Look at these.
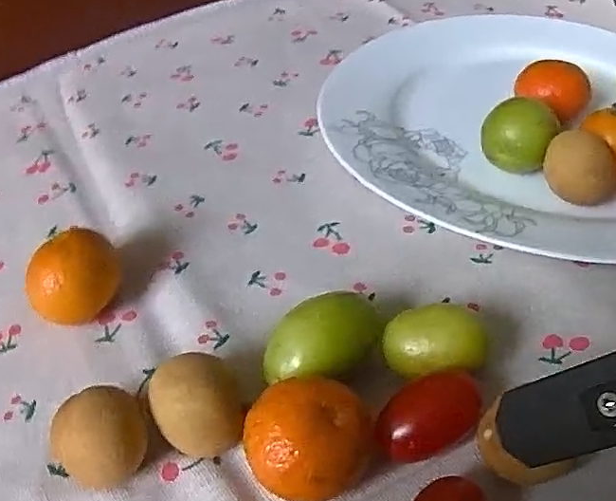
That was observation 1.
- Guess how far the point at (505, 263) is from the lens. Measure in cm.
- 23.8 centimeters.
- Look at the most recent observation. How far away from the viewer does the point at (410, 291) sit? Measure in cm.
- 23.1 centimeters.
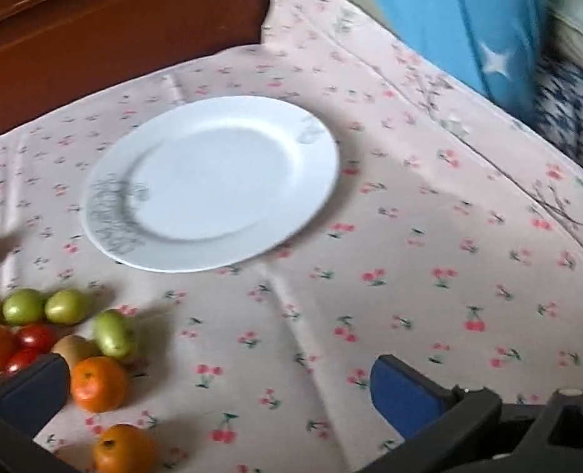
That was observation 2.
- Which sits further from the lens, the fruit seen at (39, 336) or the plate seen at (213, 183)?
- The plate.
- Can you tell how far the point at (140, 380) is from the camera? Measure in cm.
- 25.2 centimeters.
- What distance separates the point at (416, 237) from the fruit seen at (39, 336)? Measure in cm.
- 25.5 centimeters.
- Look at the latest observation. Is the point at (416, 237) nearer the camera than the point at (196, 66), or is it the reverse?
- The point at (416, 237).
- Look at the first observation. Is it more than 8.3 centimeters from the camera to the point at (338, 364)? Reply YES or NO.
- YES.
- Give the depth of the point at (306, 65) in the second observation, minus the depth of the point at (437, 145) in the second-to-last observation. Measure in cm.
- 17.0 centimeters.
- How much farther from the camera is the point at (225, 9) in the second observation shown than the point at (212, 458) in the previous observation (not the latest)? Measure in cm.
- 28.9 centimeters.
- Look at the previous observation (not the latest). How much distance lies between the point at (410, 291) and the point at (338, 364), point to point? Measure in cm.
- 5.0 centimeters.
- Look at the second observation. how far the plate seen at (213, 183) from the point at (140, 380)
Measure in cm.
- 16.7 centimeters.
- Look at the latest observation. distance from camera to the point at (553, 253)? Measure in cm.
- 26.2 centimeters.
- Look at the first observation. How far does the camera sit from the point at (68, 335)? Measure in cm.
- 23.4 centimeters.
